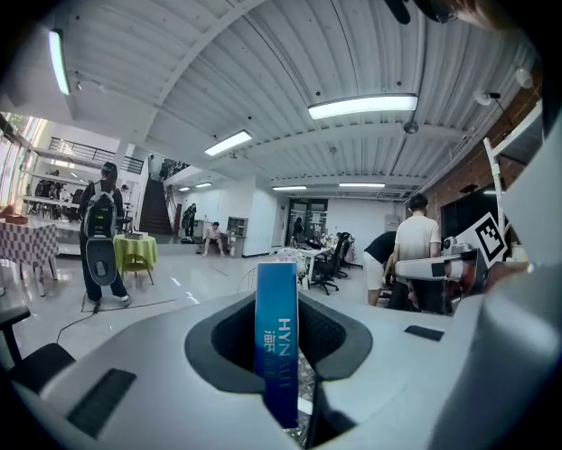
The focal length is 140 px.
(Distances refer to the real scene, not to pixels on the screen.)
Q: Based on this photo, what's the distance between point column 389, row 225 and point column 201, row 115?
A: Close to 646.8 centimeters.
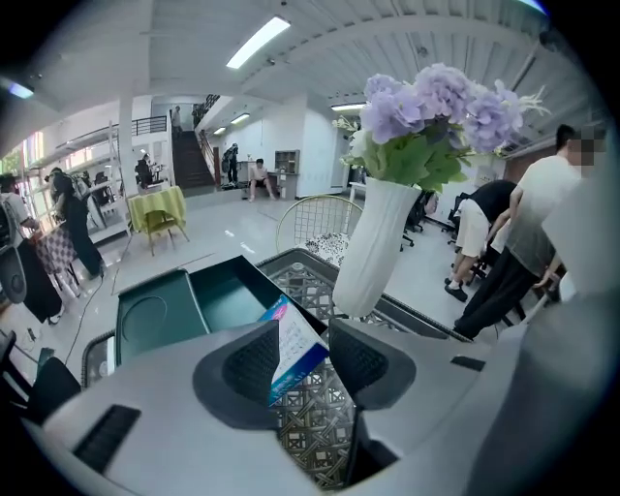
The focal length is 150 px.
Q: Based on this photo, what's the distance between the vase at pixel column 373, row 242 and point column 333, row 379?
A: Close to 20.8 centimeters.
